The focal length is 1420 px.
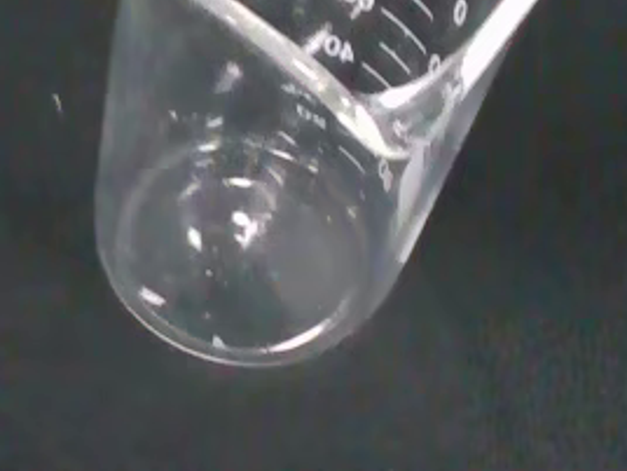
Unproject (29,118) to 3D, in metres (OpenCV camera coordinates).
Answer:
(-0.048, -0.020, 0.241)

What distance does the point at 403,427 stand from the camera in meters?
0.223

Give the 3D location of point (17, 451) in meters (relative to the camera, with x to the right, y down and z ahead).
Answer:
(-0.043, 0.032, 0.207)

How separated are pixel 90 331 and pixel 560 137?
9.5cm

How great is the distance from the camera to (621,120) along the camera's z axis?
0.268 m

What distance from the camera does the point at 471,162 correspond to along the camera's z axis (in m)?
0.255

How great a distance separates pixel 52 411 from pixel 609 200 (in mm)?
106

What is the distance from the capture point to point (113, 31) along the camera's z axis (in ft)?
0.840

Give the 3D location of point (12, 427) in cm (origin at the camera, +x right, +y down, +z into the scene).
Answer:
(-4.5, 2.9, 20.9)

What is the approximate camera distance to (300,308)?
22.1 centimetres

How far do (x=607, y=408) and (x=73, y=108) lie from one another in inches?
3.99

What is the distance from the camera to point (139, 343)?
22.1cm

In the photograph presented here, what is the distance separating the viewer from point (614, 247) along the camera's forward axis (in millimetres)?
251

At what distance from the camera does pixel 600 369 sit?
0.236m

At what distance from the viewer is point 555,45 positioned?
0.275 meters

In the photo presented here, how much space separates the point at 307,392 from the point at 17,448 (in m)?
0.046

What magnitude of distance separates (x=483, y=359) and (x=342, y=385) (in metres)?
0.024
